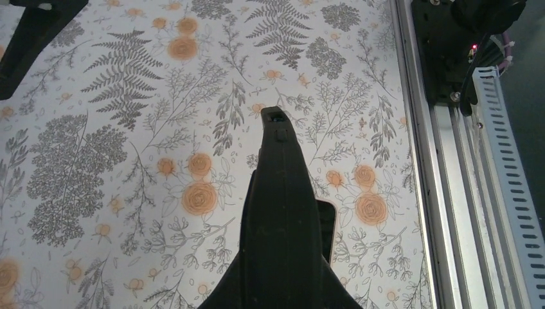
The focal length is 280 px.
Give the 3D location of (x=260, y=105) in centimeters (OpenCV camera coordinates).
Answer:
(-1.7, -6.3, 36.9)

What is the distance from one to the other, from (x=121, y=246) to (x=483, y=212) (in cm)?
42.7

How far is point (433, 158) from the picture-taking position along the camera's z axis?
362 millimetres

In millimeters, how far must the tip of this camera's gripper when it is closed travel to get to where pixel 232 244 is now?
225

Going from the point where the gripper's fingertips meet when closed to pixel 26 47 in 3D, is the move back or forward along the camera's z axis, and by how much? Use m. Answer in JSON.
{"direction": "forward", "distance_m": 0.057}

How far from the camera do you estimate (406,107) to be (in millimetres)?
391

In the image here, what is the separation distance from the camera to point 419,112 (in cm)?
38.6

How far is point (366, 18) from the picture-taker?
0.443m

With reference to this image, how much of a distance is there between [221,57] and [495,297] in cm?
44.4

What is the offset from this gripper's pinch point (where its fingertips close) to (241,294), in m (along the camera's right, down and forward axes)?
(-0.009, -0.005, -0.037)

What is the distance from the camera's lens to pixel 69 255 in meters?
0.287

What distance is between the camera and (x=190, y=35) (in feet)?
1.307

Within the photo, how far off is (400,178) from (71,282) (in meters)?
0.386

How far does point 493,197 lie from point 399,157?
0.126 meters

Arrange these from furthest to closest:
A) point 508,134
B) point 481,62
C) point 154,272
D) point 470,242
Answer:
1. point 481,62
2. point 508,134
3. point 470,242
4. point 154,272

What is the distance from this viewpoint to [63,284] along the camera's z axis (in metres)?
0.277

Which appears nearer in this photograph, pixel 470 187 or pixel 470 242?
pixel 470 242

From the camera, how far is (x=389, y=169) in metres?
0.355

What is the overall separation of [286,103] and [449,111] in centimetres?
23.5

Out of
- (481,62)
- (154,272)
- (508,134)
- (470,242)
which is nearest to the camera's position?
(154,272)

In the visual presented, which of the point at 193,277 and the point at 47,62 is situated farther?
the point at 47,62

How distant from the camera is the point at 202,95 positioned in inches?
14.41

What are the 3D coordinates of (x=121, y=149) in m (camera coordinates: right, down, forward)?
(-0.182, -0.006, 0.331)

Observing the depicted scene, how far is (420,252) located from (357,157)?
13.2cm

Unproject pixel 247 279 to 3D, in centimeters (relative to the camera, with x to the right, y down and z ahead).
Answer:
(-0.6, 2.8, 6.3)

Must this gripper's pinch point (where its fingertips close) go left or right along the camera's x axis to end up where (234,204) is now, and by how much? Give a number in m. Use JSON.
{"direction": "left", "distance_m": 0.047}

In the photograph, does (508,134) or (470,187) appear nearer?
(470,187)
